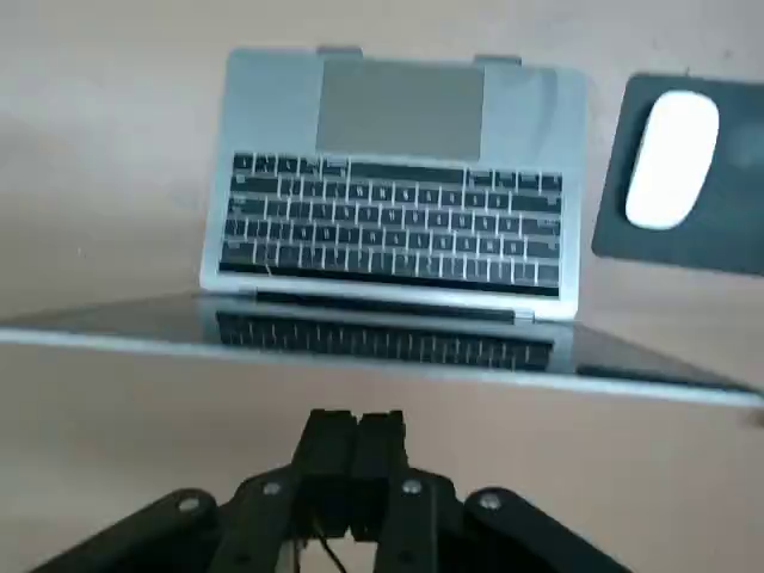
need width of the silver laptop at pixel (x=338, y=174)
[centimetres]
20.4 cm
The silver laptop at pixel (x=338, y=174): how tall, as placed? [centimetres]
8.8 cm
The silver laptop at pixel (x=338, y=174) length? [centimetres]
30.2 cm
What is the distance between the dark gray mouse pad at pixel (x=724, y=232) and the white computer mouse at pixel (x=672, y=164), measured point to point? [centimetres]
9.3 cm
